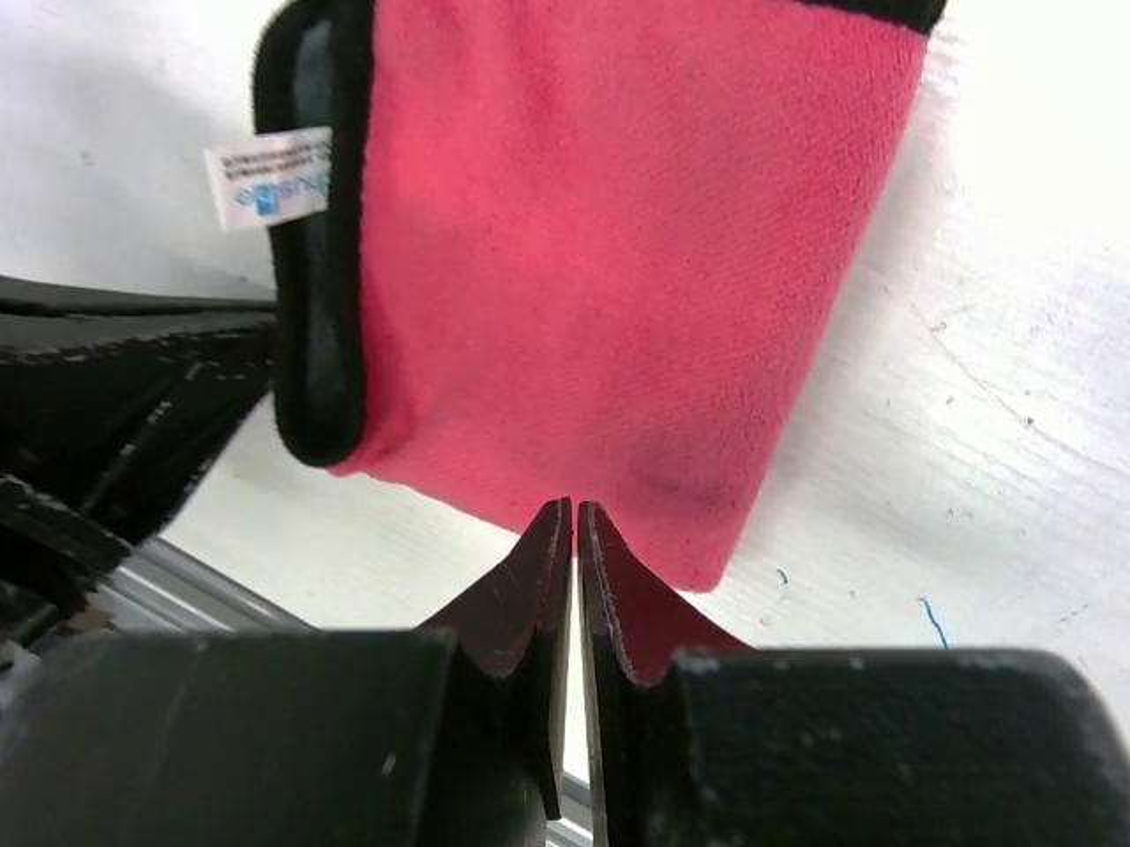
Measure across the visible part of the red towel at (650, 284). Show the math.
True span ≈ 12.1 cm
Edges: (363, 251), (831, 305)
Span in pixels = √((831 − 363)² + (305 − 251)²) = 471 px
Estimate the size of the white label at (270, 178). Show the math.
True span ≈ 2.9 cm
Edges: (214, 193), (329, 164)
Span in pixels = √((329 − 214)² + (193 − 164)²) = 119 px
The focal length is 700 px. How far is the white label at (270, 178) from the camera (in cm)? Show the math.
Depth = focal length × true span / span in pixels = 700 × 2.9 / 119 = 17.1 cm
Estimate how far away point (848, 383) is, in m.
0.175
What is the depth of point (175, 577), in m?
0.296
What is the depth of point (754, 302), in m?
0.156
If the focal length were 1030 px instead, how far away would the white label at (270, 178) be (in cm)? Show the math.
Depth = focal length × true span / span in pixels = 1030 × 2.9 / 119 = 25.1 cm
